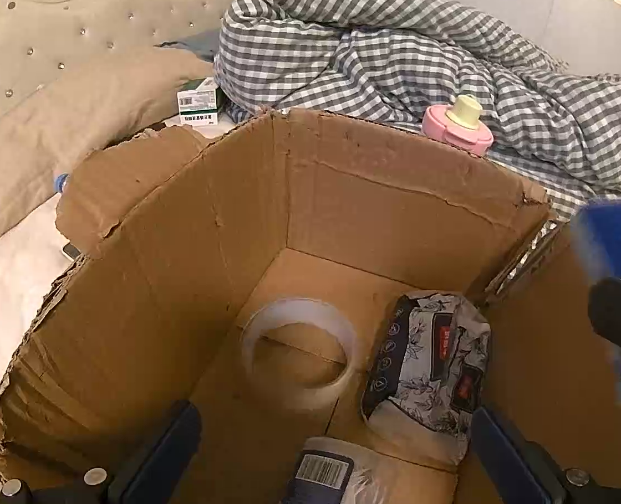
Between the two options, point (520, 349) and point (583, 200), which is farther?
point (583, 200)

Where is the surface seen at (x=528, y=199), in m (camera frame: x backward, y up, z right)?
(-0.216, 0.045, 0.160)

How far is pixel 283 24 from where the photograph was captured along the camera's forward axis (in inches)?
15.86

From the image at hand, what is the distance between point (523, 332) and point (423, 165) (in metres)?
0.145

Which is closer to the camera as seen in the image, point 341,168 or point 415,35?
point 341,168

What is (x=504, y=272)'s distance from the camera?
25.9cm

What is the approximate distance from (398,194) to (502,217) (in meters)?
0.084

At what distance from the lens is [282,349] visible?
26.3cm

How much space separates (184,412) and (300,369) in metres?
0.168

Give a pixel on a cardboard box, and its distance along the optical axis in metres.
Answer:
[214,284], 0.237 metres

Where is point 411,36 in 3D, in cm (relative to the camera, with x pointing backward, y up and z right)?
(-42.4, 33.2, 13.9)

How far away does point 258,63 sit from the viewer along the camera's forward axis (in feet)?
1.407

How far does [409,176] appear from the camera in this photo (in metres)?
0.249

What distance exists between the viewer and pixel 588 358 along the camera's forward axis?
13.2 centimetres

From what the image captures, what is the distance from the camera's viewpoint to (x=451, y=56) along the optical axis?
1.363 feet

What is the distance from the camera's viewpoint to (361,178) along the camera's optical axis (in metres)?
0.267

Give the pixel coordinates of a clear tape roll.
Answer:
(298, 355)

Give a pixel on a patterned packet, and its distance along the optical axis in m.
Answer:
[428,367], 0.212 m

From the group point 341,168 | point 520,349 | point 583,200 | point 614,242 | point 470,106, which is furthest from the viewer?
point 583,200

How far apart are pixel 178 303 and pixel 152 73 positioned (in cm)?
61.3
